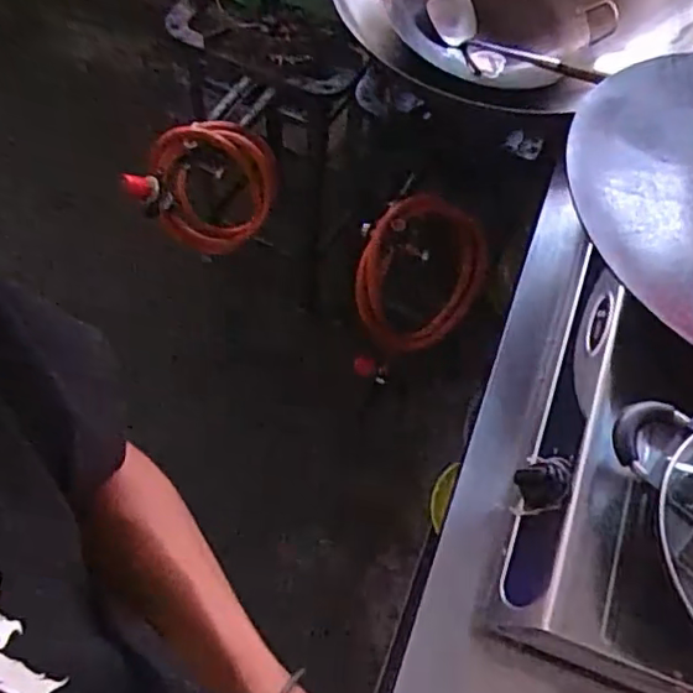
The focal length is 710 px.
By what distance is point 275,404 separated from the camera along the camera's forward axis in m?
1.608

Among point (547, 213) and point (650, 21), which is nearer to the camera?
point (547, 213)

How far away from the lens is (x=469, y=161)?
5.024 feet

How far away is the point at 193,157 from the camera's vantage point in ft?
4.149

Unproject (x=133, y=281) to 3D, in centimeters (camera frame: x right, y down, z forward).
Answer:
(-51.5, -15.7, 170.7)

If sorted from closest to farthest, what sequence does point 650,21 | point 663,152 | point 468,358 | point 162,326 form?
1. point 663,152
2. point 650,21
3. point 468,358
4. point 162,326

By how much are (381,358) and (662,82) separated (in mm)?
810

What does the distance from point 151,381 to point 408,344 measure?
62.0 centimetres

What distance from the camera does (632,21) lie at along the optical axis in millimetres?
1221

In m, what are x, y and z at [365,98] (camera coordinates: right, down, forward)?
(0.035, -0.451, 1.283)

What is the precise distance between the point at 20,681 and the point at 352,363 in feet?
4.280

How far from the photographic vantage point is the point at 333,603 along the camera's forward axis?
4.924 ft

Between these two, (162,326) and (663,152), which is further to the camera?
(162,326)

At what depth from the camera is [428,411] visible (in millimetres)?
1514

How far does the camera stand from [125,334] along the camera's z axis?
1631mm

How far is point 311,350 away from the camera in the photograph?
5.305ft

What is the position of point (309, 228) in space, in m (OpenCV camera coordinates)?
(-0.112, -0.361, 2.160)

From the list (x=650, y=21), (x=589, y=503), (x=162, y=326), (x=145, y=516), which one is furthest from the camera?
(x=162, y=326)

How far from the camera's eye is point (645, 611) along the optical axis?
0.659 metres

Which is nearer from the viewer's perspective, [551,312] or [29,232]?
[551,312]

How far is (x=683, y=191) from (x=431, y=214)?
441mm

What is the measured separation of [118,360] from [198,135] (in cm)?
59.3

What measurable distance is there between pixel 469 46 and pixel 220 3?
1.604 ft
